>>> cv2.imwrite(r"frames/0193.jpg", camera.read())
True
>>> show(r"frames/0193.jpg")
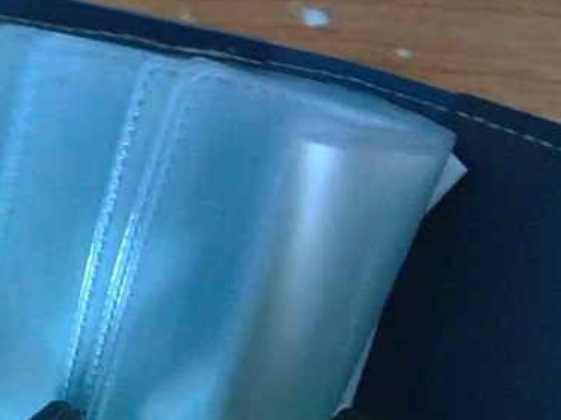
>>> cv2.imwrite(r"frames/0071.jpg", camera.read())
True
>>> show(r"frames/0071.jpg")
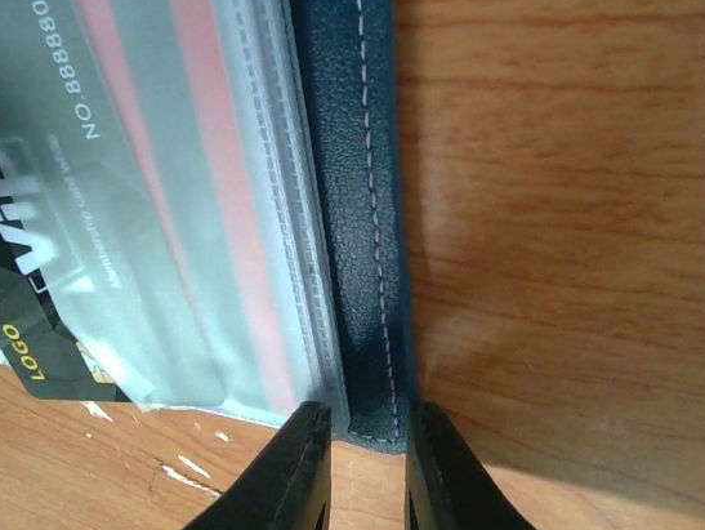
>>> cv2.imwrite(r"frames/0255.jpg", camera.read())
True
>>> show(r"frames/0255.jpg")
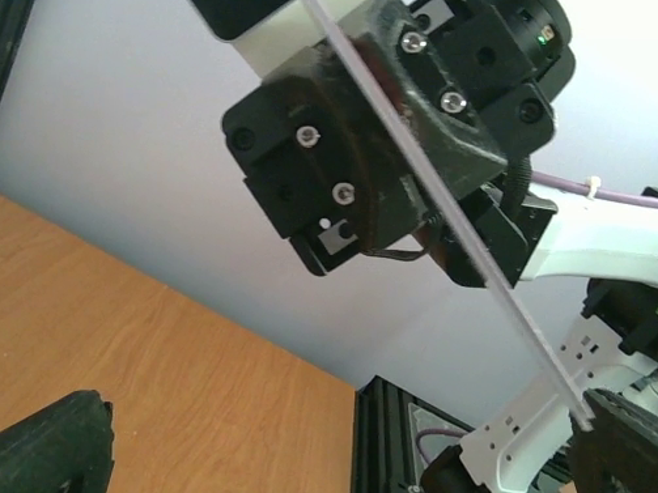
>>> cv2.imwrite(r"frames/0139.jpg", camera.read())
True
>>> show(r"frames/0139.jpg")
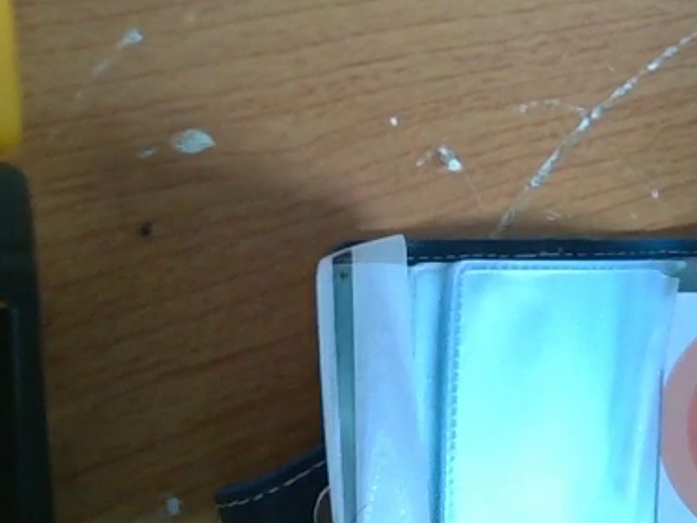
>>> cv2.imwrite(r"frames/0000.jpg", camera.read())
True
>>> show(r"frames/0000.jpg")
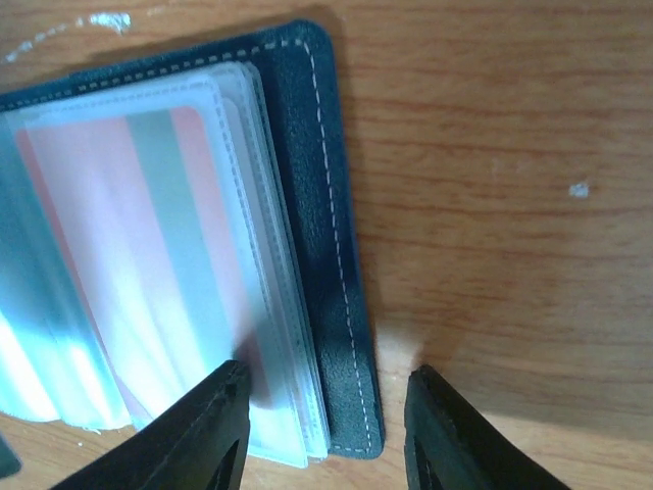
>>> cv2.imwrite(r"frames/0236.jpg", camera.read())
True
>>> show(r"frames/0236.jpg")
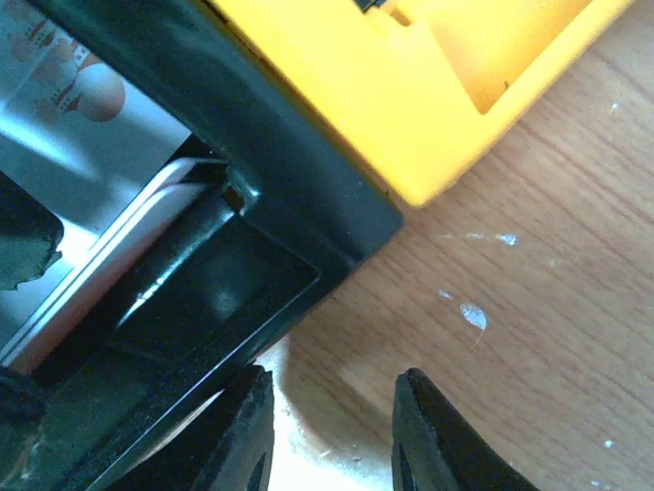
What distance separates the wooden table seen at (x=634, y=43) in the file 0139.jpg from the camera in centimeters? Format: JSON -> {"estimate_cm": 16.2}
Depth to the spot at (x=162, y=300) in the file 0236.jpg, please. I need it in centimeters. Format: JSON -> {"estimate_cm": 9.2}
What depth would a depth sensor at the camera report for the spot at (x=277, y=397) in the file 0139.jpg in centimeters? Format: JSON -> {"estimate_cm": 12.6}
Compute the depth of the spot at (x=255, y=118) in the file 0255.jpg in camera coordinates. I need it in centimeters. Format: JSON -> {"estimate_cm": 17.1}
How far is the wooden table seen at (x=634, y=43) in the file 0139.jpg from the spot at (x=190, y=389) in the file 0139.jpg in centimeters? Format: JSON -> {"estimate_cm": 11.9}
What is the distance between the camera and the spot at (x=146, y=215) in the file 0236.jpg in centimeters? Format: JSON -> {"estimate_cm": 8.3}
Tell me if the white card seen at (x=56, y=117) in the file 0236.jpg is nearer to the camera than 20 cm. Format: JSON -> {"estimate": true}
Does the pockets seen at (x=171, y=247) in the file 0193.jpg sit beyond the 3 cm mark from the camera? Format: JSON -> {"estimate": true}
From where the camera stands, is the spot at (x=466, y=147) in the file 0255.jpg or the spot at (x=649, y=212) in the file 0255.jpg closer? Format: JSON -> {"estimate": "spot at (x=466, y=147) in the file 0255.jpg"}
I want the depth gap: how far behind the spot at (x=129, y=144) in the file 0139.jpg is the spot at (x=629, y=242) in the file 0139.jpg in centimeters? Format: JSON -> {"estimate_cm": 4.3}
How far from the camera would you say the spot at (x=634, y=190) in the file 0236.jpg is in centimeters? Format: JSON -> {"estimate_cm": 8.7}
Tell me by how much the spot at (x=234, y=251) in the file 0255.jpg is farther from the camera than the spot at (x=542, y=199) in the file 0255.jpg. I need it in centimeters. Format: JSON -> {"estimate_cm": 49.9}
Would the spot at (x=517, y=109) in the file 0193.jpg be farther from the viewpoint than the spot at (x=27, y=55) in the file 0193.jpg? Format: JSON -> {"estimate": true}
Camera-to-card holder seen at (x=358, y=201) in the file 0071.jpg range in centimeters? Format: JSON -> {"estimate_cm": 7.5}
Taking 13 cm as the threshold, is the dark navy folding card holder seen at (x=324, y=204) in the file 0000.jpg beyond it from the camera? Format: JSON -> {"estimate": false}
